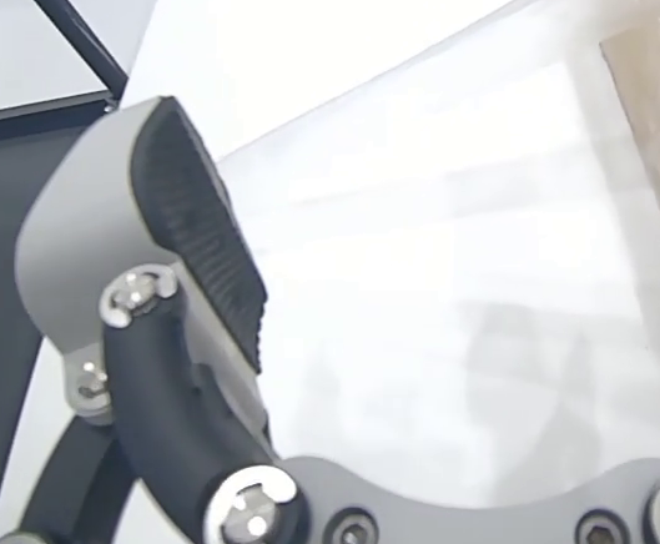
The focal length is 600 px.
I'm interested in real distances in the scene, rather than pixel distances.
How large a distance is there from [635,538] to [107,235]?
0.240 ft

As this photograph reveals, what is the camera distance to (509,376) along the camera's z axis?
265mm

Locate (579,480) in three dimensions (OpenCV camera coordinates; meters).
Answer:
(0.096, 0.083, 0.241)

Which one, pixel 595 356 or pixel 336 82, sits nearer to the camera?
pixel 595 356

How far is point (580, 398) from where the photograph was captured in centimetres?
25.2

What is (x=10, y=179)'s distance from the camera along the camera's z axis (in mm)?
709

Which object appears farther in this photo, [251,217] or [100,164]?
[251,217]

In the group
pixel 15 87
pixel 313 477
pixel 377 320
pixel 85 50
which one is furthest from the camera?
pixel 15 87

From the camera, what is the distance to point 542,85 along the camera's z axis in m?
0.322

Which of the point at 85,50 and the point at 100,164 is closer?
the point at 100,164

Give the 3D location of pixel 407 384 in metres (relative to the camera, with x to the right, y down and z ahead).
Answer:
(0.034, 0.049, 0.278)

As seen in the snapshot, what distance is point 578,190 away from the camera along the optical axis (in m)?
0.289

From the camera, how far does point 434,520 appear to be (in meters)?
0.067

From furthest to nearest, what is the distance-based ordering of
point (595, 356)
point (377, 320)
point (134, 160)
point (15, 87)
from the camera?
point (15, 87)
point (377, 320)
point (595, 356)
point (134, 160)

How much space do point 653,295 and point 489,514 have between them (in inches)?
9.05

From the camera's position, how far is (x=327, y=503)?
0.071m

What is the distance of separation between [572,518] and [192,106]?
36.9cm

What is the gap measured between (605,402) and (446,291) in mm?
85

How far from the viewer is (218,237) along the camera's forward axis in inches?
4.38

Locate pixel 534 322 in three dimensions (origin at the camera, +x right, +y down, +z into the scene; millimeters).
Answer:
(91, 25, 270)

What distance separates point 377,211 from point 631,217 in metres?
0.130

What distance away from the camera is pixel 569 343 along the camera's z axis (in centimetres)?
26.2

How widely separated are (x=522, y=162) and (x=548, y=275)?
0.216 feet
